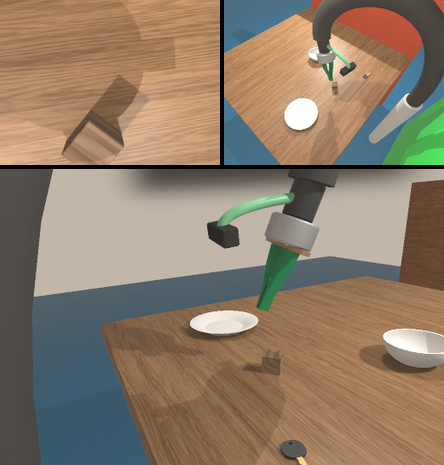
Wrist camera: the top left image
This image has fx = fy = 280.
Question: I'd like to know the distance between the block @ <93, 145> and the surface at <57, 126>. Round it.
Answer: 4 centimeters

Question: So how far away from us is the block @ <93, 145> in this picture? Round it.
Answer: 18 centimeters

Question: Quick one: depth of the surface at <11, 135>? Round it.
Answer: 21 centimeters

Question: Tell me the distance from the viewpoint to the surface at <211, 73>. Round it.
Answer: 21 centimeters

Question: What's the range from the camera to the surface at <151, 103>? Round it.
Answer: 21 centimeters

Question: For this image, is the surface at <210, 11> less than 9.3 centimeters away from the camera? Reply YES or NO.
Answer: NO

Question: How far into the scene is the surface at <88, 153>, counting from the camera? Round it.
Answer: 18 centimeters

